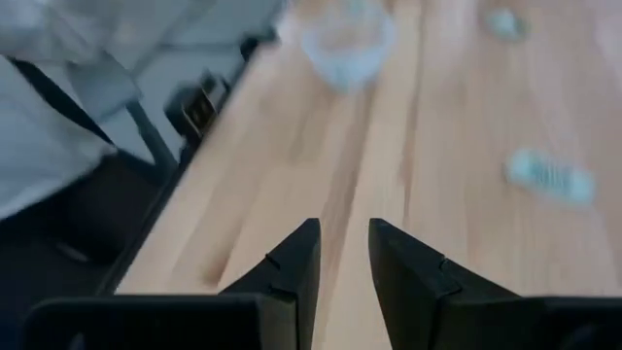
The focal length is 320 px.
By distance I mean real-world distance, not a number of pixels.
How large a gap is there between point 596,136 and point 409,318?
1.033 ft

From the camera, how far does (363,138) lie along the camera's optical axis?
1.064 feet

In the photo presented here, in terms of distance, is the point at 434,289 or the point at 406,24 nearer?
the point at 434,289

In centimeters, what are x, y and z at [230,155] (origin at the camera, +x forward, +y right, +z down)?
(34.4, -9.1, -2.4)

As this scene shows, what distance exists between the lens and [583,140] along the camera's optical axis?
0.906ft

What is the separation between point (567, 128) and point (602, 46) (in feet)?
0.47

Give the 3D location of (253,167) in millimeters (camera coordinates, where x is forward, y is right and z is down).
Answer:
(327, -63, -9)

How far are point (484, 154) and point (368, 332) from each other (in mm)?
189

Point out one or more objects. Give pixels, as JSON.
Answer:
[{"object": "clear round plastic bowl", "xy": [345, 44]}]

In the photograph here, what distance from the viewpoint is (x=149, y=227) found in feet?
0.99

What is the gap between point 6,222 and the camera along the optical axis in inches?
18.22

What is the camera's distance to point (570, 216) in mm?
239

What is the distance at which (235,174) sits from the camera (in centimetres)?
32.5

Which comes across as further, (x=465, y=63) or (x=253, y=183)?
(x=465, y=63)

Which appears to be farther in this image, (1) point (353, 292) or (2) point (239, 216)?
(2) point (239, 216)

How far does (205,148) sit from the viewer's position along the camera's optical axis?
0.36 meters

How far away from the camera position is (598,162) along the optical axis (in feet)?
0.86

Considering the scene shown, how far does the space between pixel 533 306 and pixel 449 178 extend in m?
0.26
